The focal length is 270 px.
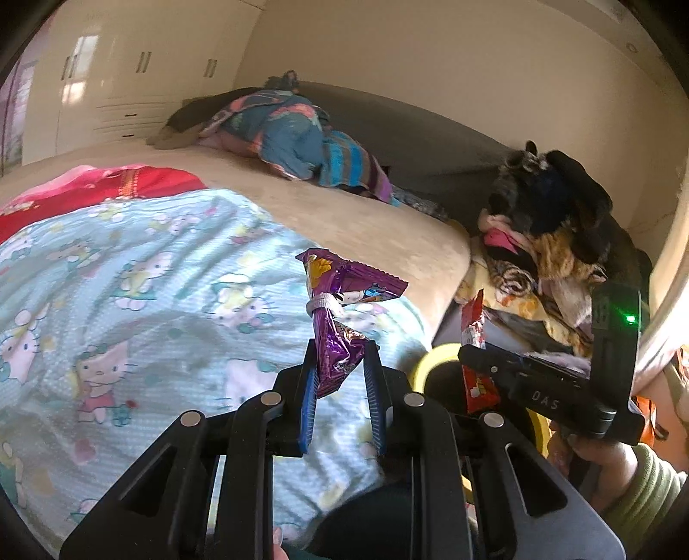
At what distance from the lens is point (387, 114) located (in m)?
1.517

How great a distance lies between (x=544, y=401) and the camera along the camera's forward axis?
0.115 metres

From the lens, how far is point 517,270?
892mm

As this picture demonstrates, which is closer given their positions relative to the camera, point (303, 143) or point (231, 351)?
point (231, 351)

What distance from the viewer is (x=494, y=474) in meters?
0.044

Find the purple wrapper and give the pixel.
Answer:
[337, 327]

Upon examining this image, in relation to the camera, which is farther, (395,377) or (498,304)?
(498,304)

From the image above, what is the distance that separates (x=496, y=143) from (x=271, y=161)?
1395 mm

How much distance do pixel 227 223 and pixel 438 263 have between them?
1.967 ft

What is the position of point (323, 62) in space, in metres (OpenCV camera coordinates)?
(-0.169, -1.957, 1.733)

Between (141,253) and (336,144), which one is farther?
(336,144)

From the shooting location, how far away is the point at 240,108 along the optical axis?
109.6 centimetres

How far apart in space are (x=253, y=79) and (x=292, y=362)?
10.104ft

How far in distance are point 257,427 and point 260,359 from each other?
0.221m

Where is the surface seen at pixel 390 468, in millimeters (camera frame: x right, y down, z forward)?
(58, 221, 257)

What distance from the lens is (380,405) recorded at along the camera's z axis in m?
0.076

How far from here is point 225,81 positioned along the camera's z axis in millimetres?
2129

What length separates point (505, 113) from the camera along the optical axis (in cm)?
126.4
